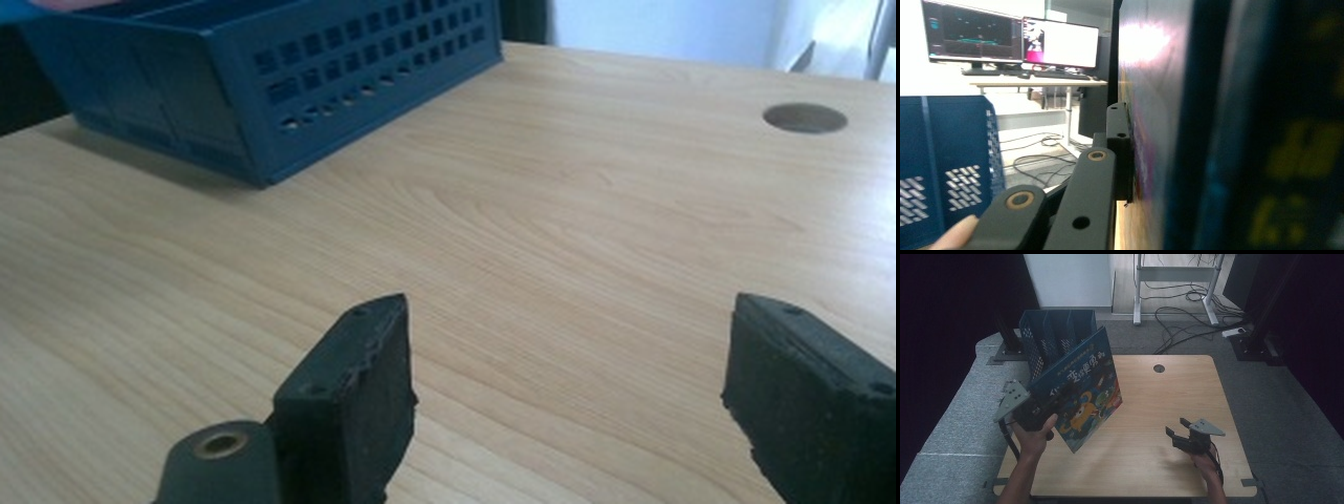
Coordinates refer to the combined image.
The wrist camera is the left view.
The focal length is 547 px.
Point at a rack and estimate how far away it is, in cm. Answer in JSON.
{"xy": [282, 76], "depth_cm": 32.1}
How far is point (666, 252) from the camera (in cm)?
25.0
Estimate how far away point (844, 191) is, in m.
0.28
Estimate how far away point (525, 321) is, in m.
0.22
